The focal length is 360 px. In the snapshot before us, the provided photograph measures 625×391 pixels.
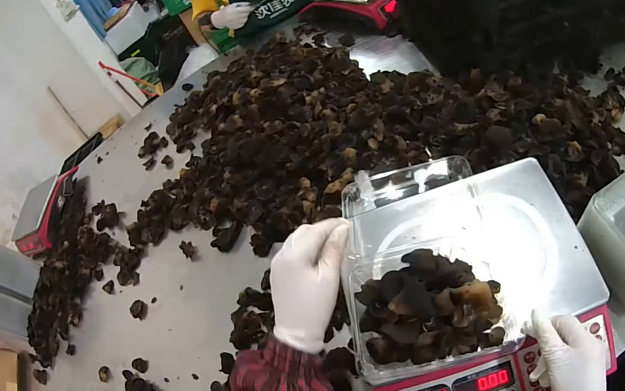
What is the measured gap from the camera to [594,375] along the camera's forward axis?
0.675 feet

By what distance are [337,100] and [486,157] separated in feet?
1.079

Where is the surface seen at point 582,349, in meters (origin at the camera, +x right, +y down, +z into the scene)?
(0.228, 0.133, 0.223)

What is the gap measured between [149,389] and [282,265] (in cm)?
48.1

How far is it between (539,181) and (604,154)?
0.193m

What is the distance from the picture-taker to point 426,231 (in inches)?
16.64

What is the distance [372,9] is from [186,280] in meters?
0.794

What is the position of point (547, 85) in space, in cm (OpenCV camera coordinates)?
(43.8, -22.5, 55.7)

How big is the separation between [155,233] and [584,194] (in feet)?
2.826

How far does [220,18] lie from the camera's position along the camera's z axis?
108.9cm

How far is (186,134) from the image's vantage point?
0.940 meters

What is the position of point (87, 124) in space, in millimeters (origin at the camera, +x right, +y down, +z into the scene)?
(-1816, -580, 2402)

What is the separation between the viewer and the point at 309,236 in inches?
13.35

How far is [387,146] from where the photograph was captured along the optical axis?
63.3 centimetres

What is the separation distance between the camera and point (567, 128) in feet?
1.618

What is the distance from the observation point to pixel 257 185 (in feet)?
2.225

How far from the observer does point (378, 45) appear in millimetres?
901

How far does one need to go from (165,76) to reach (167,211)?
2.882 m
